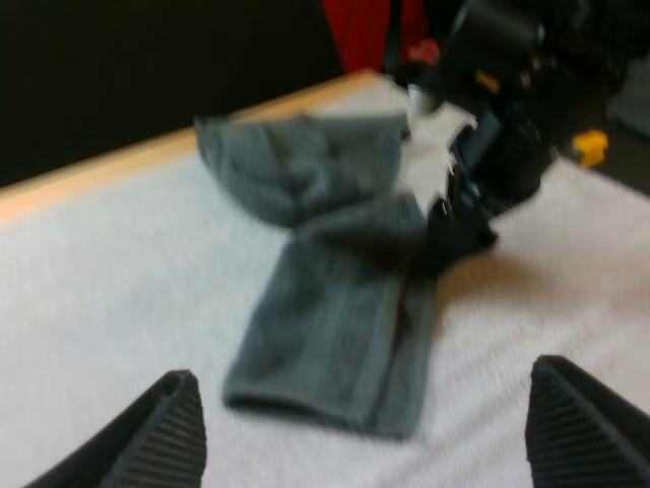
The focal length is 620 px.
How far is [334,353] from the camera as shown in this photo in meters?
0.507

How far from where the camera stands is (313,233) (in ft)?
1.962

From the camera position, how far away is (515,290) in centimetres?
57.6

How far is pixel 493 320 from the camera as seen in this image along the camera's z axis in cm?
54.5

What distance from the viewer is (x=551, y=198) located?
0.692 m

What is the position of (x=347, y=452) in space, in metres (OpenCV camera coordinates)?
(0.006, 0.141, 0.442)

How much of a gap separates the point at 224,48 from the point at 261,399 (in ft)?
3.025

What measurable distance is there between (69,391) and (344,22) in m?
1.235

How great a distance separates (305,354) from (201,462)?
0.408m

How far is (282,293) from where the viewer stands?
54.8 centimetres

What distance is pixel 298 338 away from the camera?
0.523 meters

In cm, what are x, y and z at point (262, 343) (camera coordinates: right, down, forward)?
(-6.4, 7.3, 51.7)

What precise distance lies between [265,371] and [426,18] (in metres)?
1.134

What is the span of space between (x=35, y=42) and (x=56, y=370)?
0.658 metres

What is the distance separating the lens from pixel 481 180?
42.3cm

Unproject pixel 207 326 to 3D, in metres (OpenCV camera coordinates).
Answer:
(-0.113, 0.061, 0.532)

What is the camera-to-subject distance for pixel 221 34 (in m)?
1.203

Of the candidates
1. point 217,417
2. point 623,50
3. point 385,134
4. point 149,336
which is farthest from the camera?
point 385,134

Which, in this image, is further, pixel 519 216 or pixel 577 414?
pixel 519 216

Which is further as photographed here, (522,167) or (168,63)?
(168,63)

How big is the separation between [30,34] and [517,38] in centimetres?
83.4

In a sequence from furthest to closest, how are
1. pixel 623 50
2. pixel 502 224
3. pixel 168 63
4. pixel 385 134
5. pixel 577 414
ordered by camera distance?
pixel 168 63 > pixel 385 134 > pixel 502 224 > pixel 623 50 > pixel 577 414

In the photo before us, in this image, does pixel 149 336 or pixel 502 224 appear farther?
pixel 502 224
